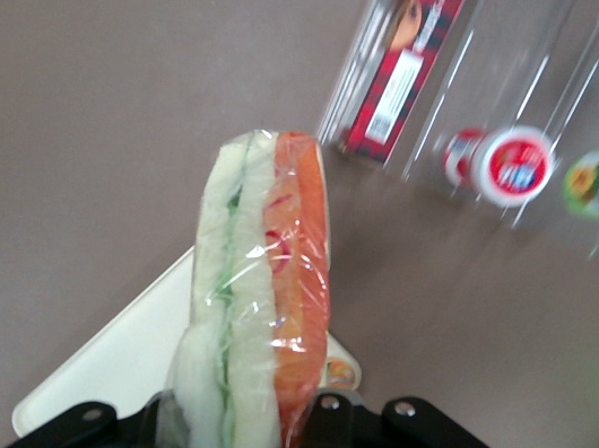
[request] how far is point column 328, row 27 from point column 398, row 82 in real life
In centimetres, please. Leave out the unit.
[reply] 13.8
[request] As seen in the photo, which lies farther from the camera: point column 563, row 432 or point column 505, row 51?
[reply] point column 563, row 432
[request] Depth-wise, which is further back, point column 328, row 27 or point column 291, row 213?
[reply] point column 328, row 27
[request] Along the viewing direction, how far away is point column 398, row 82 (centimetres)? Leave out the unit.
[reply] 35.9
[request] Roughly how far is point column 505, row 51 from point column 291, row 213 in the actual scene (centimetres)? Leave out the unit.
[reply] 43.8
